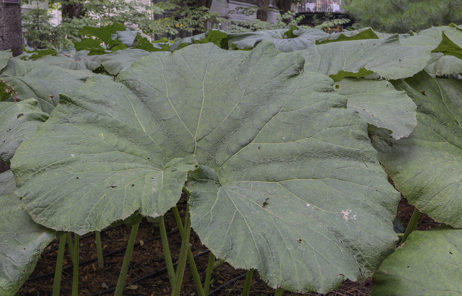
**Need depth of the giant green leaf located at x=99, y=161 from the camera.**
39.3 in.

